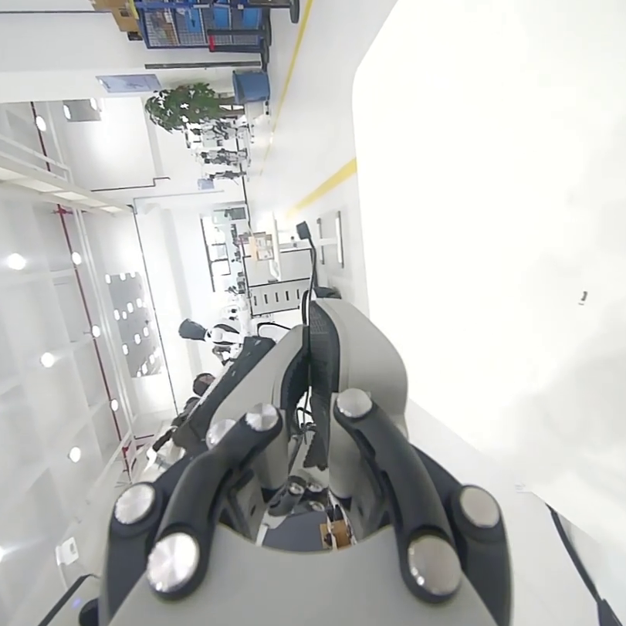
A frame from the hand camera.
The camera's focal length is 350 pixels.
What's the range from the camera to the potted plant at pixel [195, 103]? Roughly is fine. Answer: 467 cm
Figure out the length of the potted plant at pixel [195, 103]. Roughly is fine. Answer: 108 cm
